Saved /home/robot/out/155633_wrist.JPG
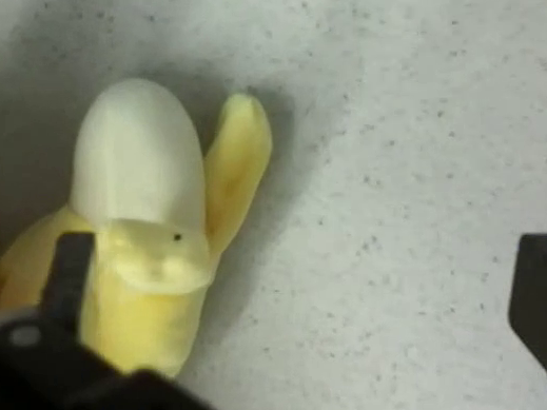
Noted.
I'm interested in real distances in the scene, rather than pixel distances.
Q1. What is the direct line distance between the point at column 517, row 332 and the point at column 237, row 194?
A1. 4.7 inches.

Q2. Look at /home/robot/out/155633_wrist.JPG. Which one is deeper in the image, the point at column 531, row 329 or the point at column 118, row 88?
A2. The point at column 118, row 88.

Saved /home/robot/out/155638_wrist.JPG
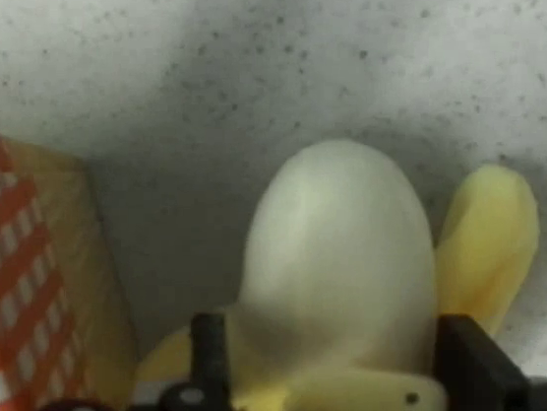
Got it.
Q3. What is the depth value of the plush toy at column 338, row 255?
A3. 6.0 inches.

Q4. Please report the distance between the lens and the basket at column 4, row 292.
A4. 5.0 inches.

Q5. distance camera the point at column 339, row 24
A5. 7.5 inches.

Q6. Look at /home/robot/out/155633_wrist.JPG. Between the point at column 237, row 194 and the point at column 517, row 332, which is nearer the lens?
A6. The point at column 517, row 332.

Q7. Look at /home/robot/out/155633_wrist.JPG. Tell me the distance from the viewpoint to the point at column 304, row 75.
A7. 11.2 inches.

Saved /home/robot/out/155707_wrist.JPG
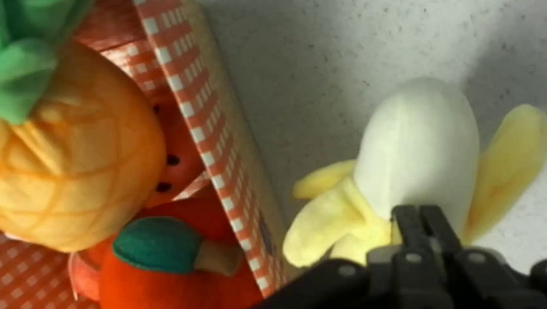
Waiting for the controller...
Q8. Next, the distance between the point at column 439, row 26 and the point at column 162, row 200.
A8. 6.6 inches.

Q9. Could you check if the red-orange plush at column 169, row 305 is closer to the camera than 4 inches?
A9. Nope.

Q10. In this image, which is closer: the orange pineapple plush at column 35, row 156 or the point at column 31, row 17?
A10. The point at column 31, row 17.

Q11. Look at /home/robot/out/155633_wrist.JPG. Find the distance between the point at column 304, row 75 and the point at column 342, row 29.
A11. 0.8 inches.

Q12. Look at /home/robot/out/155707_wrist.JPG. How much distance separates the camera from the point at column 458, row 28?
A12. 9.5 inches.

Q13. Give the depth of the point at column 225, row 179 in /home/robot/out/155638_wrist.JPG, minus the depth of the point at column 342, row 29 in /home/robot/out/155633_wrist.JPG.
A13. -2.8 inches.

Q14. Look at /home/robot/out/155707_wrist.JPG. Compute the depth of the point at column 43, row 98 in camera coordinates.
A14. 6.8 inches.

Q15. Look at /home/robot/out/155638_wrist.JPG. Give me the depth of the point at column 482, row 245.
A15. 6.7 inches.

